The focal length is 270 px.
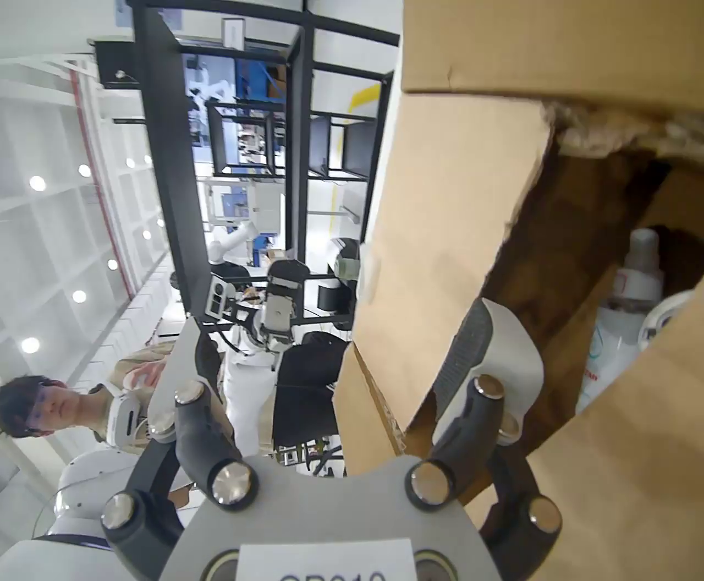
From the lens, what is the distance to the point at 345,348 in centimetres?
103.8

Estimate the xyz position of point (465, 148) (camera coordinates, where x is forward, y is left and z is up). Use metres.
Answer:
(0.117, -0.055, 0.063)

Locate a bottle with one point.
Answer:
(621, 308)

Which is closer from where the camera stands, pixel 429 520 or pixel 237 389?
pixel 429 520

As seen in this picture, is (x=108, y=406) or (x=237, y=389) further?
(x=108, y=406)

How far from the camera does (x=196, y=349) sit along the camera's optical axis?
3.78 inches

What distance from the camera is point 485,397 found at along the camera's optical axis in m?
0.069

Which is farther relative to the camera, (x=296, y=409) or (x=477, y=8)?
(x=296, y=409)

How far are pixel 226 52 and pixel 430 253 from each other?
38.15 inches

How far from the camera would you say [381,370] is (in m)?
0.227

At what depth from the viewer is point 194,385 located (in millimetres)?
80

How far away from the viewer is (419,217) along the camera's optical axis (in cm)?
15.3

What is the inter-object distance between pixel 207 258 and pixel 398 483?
104.4 cm

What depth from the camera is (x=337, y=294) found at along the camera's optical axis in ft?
4.845

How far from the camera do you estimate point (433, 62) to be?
120mm

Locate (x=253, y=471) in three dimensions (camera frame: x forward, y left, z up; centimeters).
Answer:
(6.0, 2.0, -4.2)

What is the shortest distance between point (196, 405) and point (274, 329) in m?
0.326

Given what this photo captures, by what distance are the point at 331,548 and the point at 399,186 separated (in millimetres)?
169
